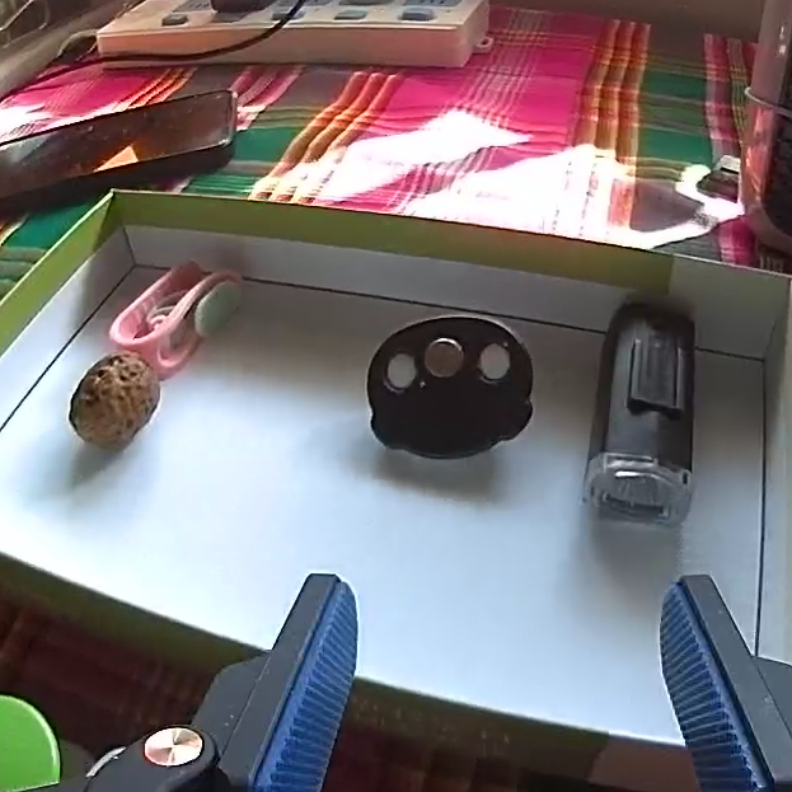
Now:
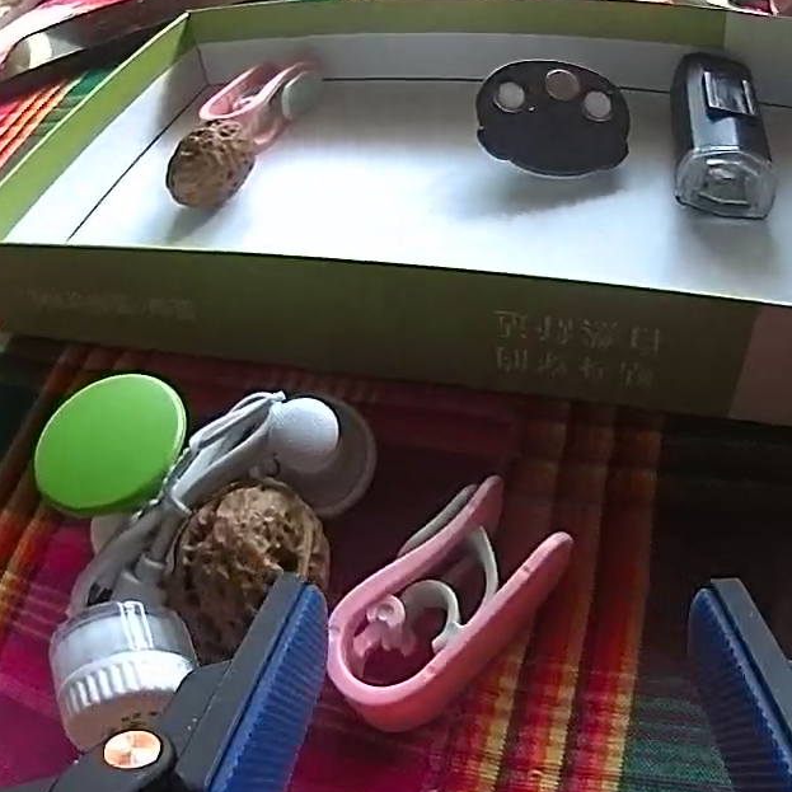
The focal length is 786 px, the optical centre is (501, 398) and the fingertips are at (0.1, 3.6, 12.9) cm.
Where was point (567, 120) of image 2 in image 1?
[463, 396]
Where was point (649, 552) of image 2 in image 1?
out of view
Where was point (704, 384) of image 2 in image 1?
[559, 766]
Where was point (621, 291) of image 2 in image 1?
[467, 708]
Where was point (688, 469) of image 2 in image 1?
out of view
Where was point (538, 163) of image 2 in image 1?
[428, 447]
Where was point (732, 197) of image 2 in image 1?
[645, 499]
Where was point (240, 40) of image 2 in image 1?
[167, 228]
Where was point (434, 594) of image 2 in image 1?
out of view
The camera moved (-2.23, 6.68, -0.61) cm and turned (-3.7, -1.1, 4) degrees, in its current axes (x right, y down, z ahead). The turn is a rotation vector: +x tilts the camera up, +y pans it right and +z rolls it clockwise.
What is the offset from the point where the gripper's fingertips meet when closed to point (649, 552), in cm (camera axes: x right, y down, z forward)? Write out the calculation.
In image 1: out of view, so can't triangulate
Depth by eye ≈ 14.9 cm
Right of the camera = (x - centre x) · depth / focal length = (649 - 501) · 14.9 / 786 = 2.8 cm
Down from the camera = (y - centre y) · depth / focal length = (552 - 398) · 14.9 / 786 = 2.9 cm
From the fingertips = (right, down, depth) - fingertips = (2.8, 2.9, 14.9) - (0.1, 3.6, 12.9) = (2.7, -0.7, 2.0) cm
Between the fingers? no
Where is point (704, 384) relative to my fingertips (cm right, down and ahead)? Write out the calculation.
In image 1: (559, 766)
Lens distortion: too large to triangulate
Depth by eye ≈ 15.7 cm
Right of the camera = (x - centre x) · depth / focal length = (704 - 501) · 15.7 / 786 = 4.1 cm
Down from the camera = (y - centre y) · depth / focal length = (384 - 398) · 15.7 / 786 = -0.3 cm
From the fingertips = (right, down, depth) - fingertips = (4.1, -0.3, 15.7) - (0.1, 3.6, 12.9) = (4.0, -3.9, 2.8) cm
Between the fingers? no
